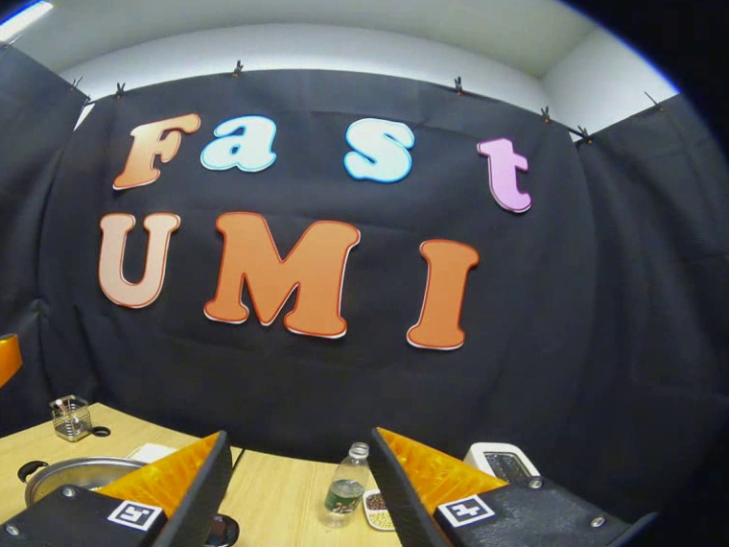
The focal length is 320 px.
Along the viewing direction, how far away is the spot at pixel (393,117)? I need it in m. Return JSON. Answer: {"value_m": 0.783}
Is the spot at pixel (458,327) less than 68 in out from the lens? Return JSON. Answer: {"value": true}
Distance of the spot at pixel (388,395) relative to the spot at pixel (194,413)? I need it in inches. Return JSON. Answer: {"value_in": 20.2}
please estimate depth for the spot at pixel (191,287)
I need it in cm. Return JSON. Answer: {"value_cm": 69.8}
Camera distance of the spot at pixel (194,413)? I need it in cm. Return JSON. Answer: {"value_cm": 66.5}
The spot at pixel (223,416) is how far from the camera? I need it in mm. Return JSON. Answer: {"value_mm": 672}
